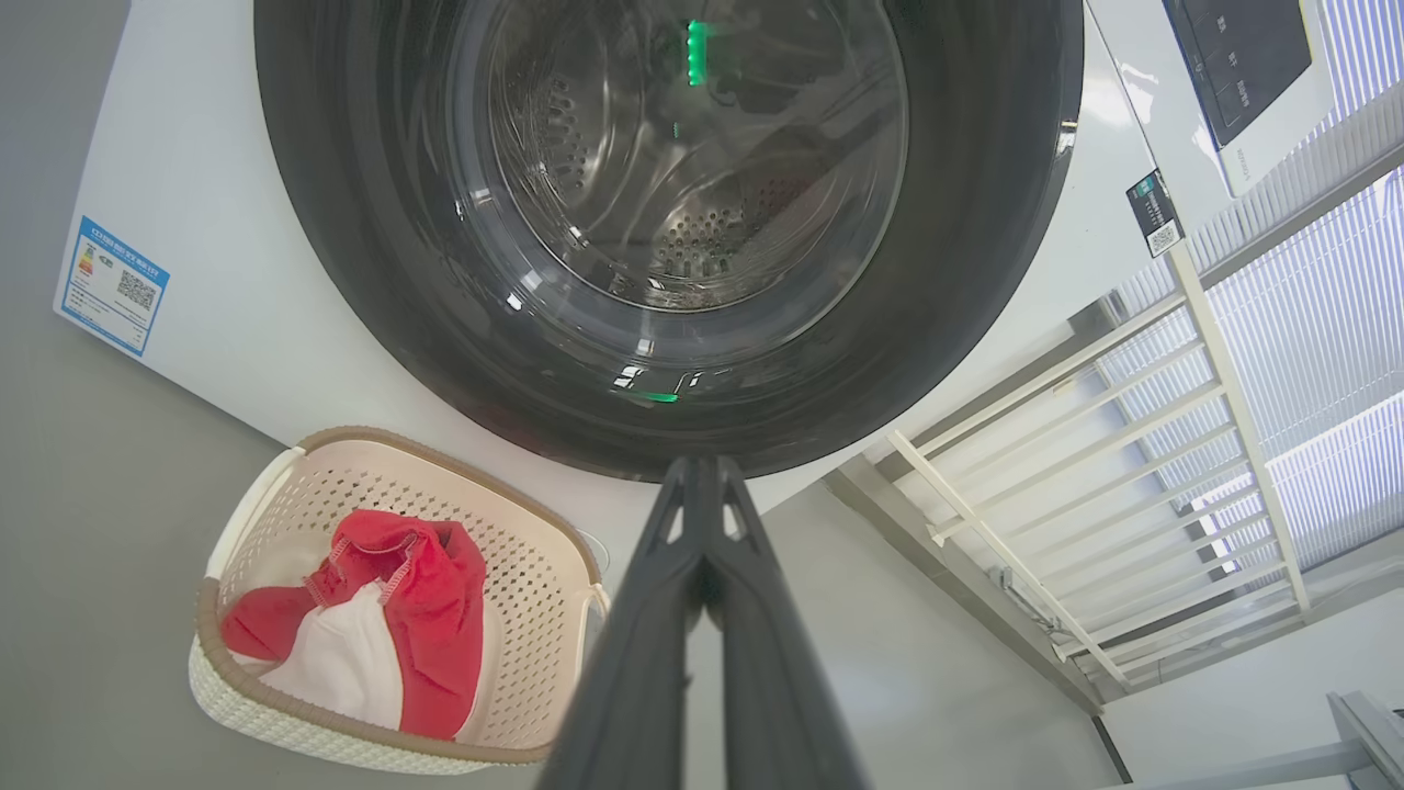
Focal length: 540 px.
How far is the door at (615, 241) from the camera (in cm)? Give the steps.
Physical size: about 48.1 cm
Opposite edges: (310, 241), (1041, 241)
Apparent size = 1041 - 310 = 731 px
Depth = focal length * physical size / apparent size = 540 * 48.1 / 731 = 35.5 cm
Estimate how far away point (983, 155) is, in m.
0.320
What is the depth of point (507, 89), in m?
0.368
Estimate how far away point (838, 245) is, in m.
0.387
